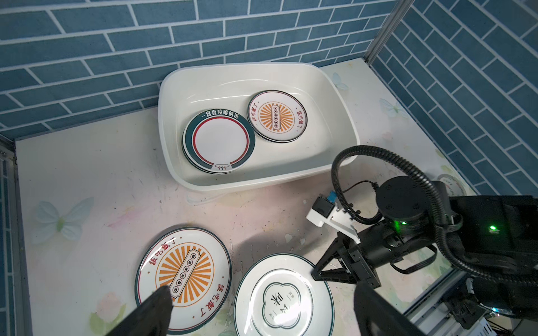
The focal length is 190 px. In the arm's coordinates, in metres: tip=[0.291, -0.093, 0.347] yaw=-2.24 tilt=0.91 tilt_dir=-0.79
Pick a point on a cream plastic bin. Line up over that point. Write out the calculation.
Cream plastic bin: pixel (167, 131)
Spot straight below the gripper: (233, 282)
Error right in the image ≈ -0.168 m
Error up in the image ≈ 0.290 m
Image right, in the arm's axes = (cos(yaw), sin(yaw)) = (cos(-2.24), sin(-2.24)) = (-0.620, -0.784)
Image up, in the arm's axes = (-sin(yaw), cos(yaw)) = (0.784, -0.620)
Move = error right * image right + error up * image up = -0.168 * (-0.620, -0.784) + 0.290 * (0.784, -0.620) = (0.332, -0.048) m
New position = tip + move = (0.291, -0.093) + (0.332, -0.048) = (0.623, -0.141) m
Length of the move = sqrt(0.332^2 + (-0.048)^2) = 0.335 m
Lined up already (within 0.02 m)? 0.335 >= 0.02, so no
